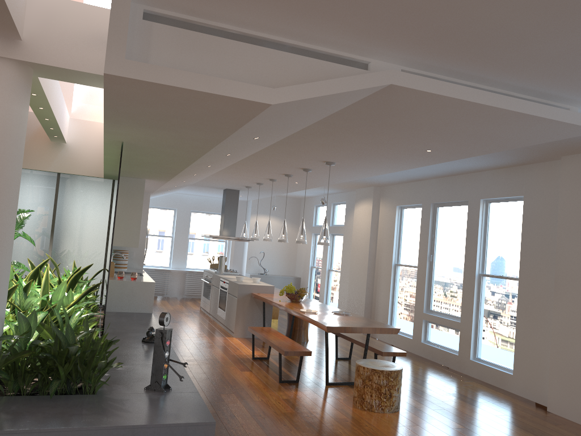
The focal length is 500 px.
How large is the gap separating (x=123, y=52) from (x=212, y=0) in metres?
0.52

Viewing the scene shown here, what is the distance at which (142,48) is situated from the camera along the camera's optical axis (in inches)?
105

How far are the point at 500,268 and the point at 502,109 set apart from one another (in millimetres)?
3600

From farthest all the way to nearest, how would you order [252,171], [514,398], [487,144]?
[252,171] → [514,398] → [487,144]

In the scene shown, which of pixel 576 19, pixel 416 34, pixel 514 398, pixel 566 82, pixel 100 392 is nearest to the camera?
pixel 576 19

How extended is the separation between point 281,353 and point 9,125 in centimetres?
341

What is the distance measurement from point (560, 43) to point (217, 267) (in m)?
8.66

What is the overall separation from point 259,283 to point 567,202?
4.80 metres

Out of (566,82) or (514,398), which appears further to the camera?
(514,398)

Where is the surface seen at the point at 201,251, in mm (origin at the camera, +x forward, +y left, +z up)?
(12649, 2247, -849)

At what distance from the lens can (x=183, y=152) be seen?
4.64 metres

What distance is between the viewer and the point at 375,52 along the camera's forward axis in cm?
304

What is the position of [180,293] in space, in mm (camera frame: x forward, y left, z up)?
(12346, 2708, -1845)

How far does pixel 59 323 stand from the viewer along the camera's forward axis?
3.93 metres

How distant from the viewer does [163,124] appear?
3.50m

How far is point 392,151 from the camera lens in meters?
5.06

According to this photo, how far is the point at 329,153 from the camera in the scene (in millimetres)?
5435

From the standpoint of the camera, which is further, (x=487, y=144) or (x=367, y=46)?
(x=487, y=144)

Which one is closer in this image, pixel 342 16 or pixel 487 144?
pixel 342 16

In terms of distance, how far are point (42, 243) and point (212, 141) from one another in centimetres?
458

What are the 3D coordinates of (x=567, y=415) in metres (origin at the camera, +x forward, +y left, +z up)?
(5.07, -2.79, -1.99)

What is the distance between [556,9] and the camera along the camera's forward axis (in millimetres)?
2353

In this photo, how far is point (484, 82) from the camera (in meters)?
3.38
